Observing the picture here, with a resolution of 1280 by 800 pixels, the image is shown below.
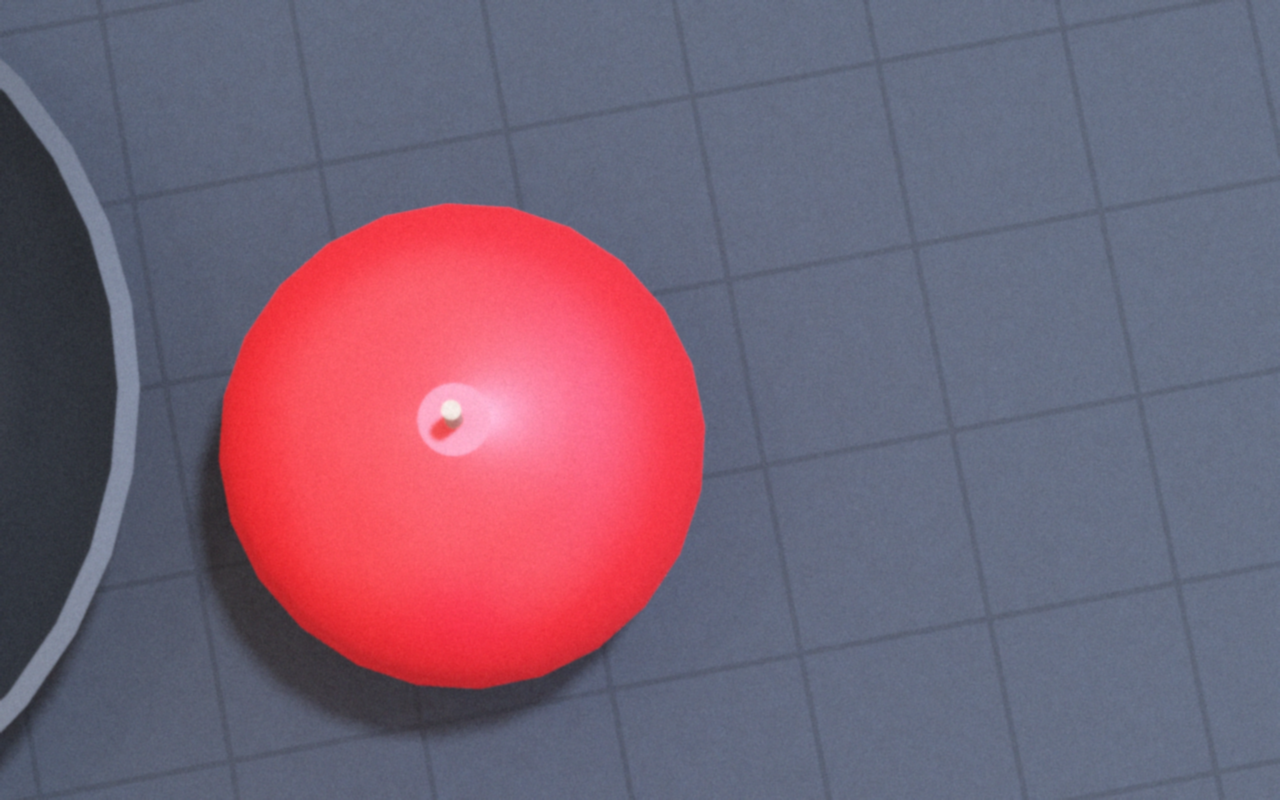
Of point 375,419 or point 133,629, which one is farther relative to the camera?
point 133,629

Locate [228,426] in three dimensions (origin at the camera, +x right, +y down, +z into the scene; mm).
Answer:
(-56, 4, 505)

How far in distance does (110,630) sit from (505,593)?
8.0cm

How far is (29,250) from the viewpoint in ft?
1.740

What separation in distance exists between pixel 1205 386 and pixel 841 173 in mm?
62

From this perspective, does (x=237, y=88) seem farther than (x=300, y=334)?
Yes

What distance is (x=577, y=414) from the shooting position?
1.602 ft

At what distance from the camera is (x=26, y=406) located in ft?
1.752

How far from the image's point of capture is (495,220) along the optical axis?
50.4cm

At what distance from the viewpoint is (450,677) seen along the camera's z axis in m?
0.504

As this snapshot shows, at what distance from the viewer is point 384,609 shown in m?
0.492

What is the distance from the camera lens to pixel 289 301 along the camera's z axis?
0.502 meters

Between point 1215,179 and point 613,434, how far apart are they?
0.115 meters

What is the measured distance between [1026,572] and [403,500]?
0.107 m

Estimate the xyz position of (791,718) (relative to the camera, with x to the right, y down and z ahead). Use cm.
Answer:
(2.2, 4.6, 54.2)

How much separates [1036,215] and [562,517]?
0.103 m

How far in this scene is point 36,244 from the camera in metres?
0.529

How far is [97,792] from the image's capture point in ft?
1.771

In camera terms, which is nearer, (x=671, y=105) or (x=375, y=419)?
(x=375, y=419)

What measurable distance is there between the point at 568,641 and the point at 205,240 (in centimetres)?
9.2

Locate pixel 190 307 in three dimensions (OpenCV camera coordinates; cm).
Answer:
(-6.6, -1.4, 54.9)
